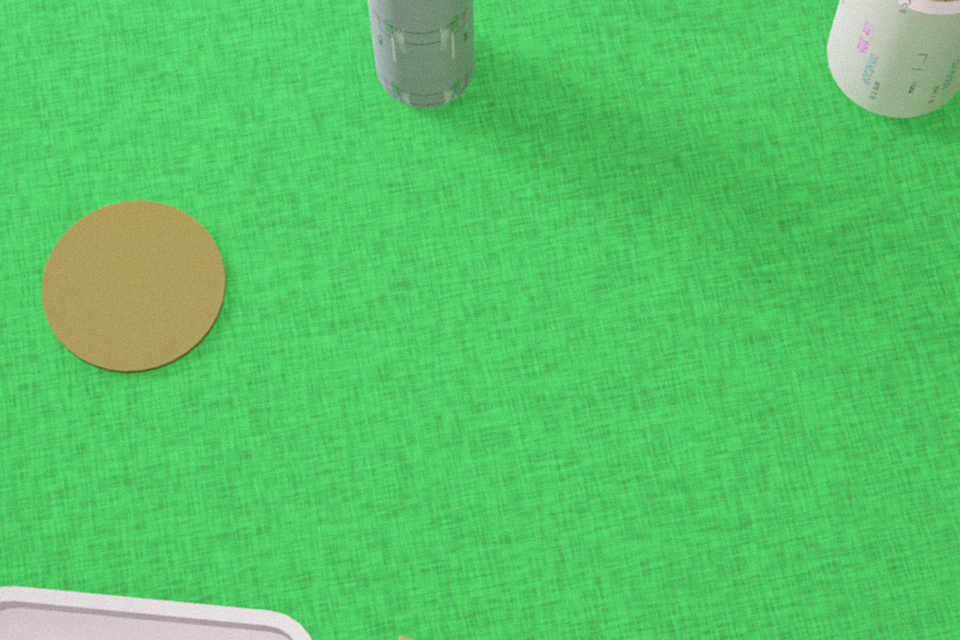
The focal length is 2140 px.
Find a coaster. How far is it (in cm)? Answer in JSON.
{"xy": [133, 286], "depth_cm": 110.5}
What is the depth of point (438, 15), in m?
1.05
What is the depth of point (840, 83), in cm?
113.5
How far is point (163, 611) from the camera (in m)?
1.03
